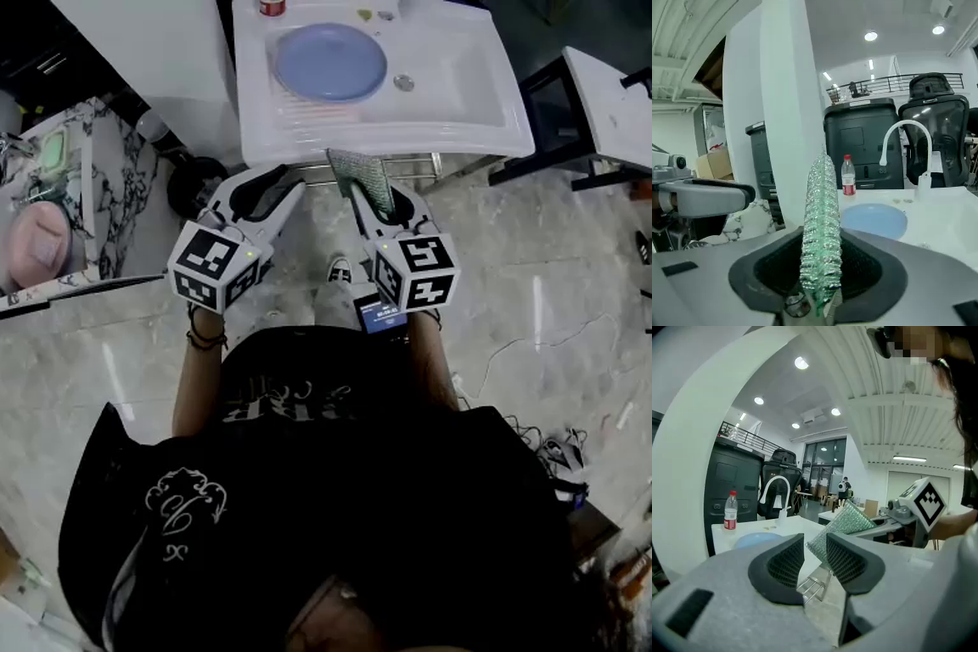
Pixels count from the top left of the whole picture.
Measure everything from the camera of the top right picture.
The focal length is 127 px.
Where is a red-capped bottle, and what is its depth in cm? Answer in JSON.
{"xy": [848, 174], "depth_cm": 58.8}
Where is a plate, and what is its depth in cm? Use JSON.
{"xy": [874, 221], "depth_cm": 45.3}
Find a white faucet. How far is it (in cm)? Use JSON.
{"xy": [924, 181], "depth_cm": 45.9}
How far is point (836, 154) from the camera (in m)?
0.92
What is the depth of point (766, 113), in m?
0.58
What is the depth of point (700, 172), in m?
1.12
